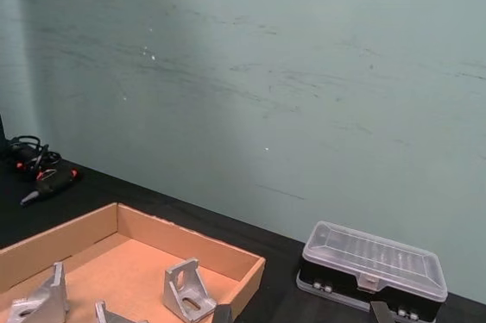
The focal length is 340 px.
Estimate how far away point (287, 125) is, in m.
0.72
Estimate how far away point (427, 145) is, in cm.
63.2
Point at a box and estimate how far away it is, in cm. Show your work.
Pixel: (351, 267)
Edges: (303, 250), (445, 297)
Span in pixels = √((445 − 303)² + (297 − 250)²) = 150 px
Physical span ≈ 15.5 cm
Depth = focal length × physical span / span in pixels = 340 × 15.5 / 150 = 35.1 cm
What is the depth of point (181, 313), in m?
0.31
